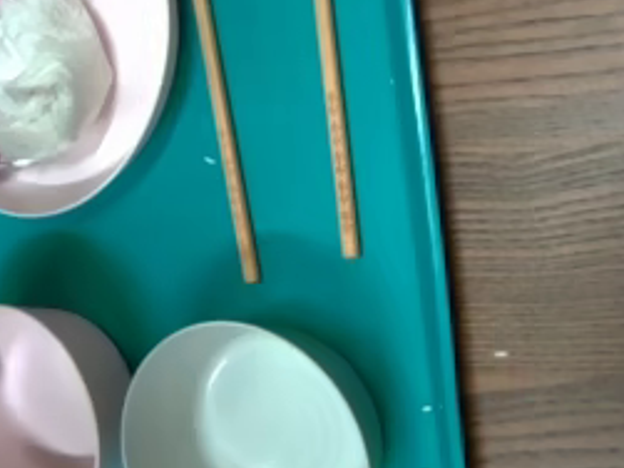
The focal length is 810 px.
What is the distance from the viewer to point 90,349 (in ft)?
1.30

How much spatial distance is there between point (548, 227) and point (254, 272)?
0.442ft

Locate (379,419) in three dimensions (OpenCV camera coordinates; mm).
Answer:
(30, 82, 364)

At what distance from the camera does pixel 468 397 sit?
0.35m

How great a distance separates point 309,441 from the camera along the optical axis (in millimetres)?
376

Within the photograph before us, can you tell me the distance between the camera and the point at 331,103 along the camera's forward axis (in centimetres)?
35.4

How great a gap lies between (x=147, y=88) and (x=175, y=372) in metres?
0.14

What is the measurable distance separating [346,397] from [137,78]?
186 mm

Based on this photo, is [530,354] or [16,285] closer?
[530,354]

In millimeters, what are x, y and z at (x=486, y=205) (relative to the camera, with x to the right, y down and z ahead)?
(72, -12, 337)

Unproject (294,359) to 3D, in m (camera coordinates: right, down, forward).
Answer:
(-0.008, 0.057, 0.372)

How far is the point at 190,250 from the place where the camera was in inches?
15.71

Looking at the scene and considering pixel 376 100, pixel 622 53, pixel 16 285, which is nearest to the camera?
pixel 622 53

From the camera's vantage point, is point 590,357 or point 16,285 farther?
point 16,285

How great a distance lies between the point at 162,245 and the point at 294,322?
0.08 metres

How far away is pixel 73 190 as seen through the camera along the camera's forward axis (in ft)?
1.35

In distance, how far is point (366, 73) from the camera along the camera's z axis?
351 millimetres

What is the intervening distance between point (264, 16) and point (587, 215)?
16.8 centimetres

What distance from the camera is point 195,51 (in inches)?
15.23

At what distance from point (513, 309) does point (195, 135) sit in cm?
17.0

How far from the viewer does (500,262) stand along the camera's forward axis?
336 mm

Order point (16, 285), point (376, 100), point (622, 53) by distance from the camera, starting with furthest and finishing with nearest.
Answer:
point (16, 285) > point (376, 100) > point (622, 53)

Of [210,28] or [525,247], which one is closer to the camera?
[525,247]
